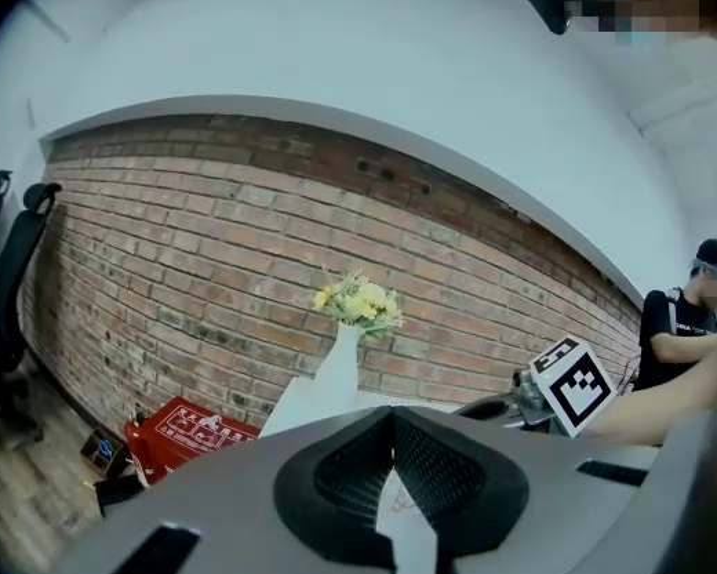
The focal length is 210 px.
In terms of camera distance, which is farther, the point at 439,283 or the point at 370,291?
the point at 439,283

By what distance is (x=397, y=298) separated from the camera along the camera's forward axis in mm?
565

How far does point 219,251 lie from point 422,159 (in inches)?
24.18

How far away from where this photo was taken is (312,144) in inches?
21.98

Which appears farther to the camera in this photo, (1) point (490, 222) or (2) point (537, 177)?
(1) point (490, 222)

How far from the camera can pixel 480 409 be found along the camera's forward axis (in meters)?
0.215

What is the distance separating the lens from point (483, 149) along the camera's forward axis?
1.411ft

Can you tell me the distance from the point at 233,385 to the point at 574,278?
129.8cm

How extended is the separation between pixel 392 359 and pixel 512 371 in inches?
17.78

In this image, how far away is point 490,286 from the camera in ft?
1.883

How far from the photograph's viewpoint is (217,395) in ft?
1.794

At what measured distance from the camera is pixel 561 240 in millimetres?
585

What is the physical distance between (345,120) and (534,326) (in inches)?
34.33

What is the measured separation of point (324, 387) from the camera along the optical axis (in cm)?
42.8

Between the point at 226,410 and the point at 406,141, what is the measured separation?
3.014 feet

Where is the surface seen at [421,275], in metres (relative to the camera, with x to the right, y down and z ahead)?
(0.175, -0.035, 0.568)

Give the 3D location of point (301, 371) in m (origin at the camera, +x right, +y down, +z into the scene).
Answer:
(-0.165, 0.235, 0.555)

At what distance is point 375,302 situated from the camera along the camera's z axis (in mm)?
443

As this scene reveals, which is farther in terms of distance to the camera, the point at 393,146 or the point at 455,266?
the point at 455,266

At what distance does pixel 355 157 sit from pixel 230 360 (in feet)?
2.234

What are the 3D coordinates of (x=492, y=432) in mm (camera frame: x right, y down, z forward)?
(49, 54, 57)
